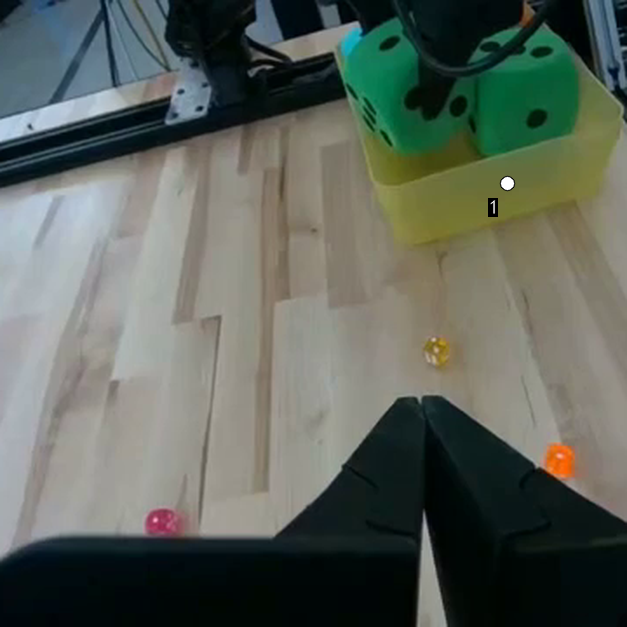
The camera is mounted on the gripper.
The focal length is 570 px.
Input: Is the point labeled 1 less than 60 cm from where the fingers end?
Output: yes
